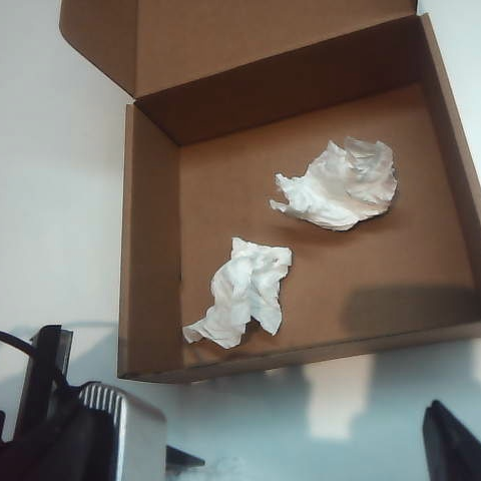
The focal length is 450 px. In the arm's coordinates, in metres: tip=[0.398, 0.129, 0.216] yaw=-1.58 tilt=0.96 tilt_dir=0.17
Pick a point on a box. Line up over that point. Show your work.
Box: pixel (243, 87)
Spot straight below the gripper: (366, 424)
Error right in the image ≈ -0.070 m
Error up in the image ≈ 0.208 m
Image right, in the arm's axes = (cos(yaw), sin(yaw)) = (cos(-1.58), sin(-1.58)) = (-0.009, -1.000)
Image up, in the arm's axes = (-sin(yaw), cos(yaw)) = (1.000, -0.009)
Move = error right * image right + error up * image up = -0.070 * (-0.009, -1.000) + 0.208 * (1.000, -0.009) = (0.209, 0.068) m
Target = tip + move = (0.398, 0.129) + (0.209, 0.068) = (0.607, 0.197) m
Length of the move = sqrt(0.209^2 + 0.068^2) = 0.220 m
Lined up before moving (within 0.02 m)? 0.220 >= 0.02, so no
